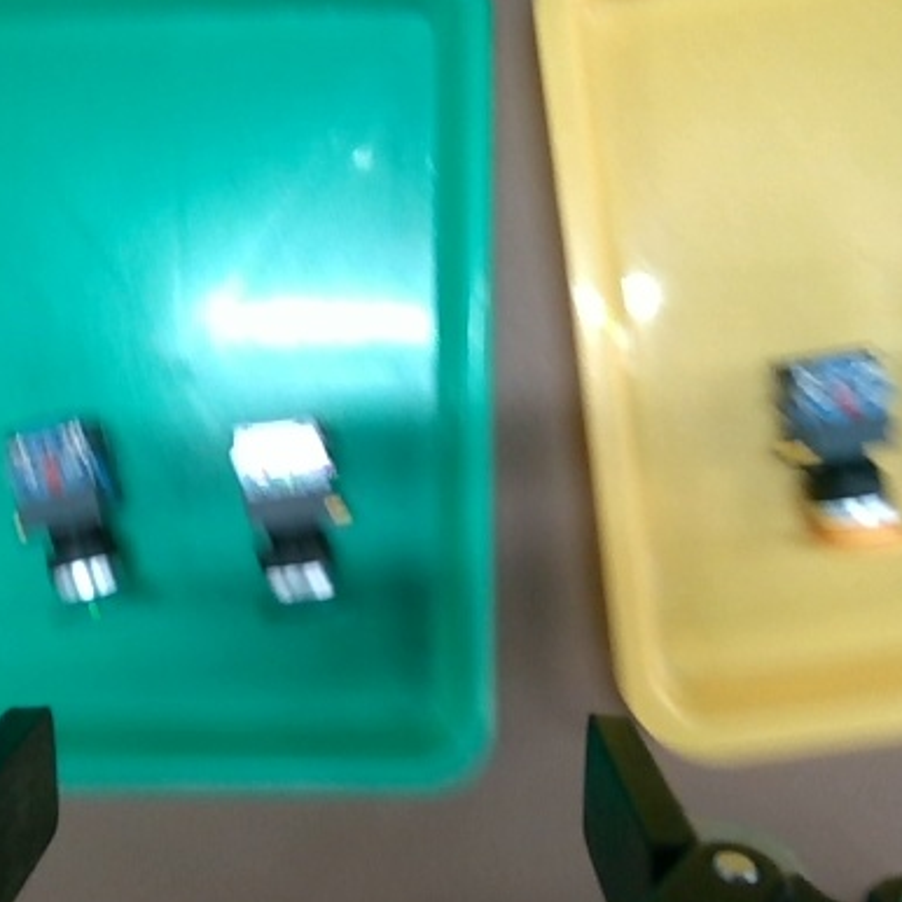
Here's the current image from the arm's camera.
[request] Report fingertip-to-green tray located at [174, 181] range.
[reply] 274 mm
